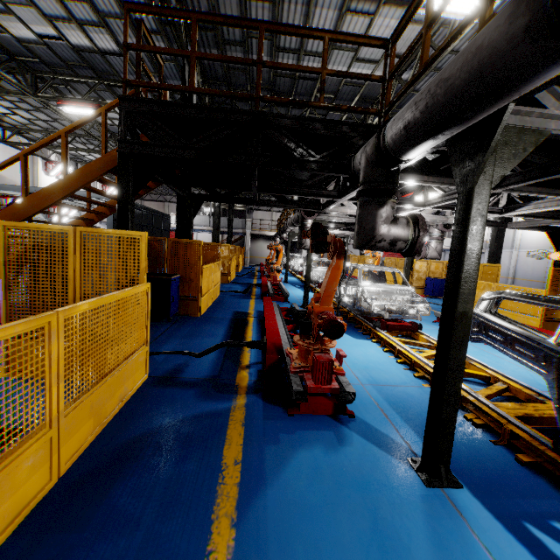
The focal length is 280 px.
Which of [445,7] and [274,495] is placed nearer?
[274,495]

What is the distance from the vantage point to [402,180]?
4.54 metres

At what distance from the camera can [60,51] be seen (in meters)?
10.9

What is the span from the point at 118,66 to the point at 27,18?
2854mm

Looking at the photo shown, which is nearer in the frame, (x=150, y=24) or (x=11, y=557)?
(x=11, y=557)

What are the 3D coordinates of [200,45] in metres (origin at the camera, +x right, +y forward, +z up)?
(-2.82, 9.98, 8.38)

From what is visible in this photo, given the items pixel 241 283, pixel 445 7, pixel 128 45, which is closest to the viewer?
pixel 445 7

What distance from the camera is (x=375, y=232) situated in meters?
3.55

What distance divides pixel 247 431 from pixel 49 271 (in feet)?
11.8

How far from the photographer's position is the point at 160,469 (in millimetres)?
2643

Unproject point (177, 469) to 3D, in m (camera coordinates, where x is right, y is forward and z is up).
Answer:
(-0.98, 2.66, -1.80)

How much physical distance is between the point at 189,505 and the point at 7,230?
4.34m

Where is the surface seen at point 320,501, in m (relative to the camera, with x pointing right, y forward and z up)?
(0.35, 2.43, -1.92)

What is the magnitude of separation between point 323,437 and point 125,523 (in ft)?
6.71

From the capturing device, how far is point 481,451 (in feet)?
10.6

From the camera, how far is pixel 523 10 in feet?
4.73

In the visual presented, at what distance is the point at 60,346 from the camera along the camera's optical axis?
2.36m

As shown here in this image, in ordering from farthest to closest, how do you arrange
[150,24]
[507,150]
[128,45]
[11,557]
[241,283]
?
1. [241,283]
2. [150,24]
3. [128,45]
4. [507,150]
5. [11,557]

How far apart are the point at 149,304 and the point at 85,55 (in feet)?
42.0

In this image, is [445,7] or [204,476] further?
[445,7]

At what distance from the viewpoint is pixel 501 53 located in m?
1.60

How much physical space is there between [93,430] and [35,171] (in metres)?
27.5

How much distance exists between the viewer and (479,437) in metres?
3.51
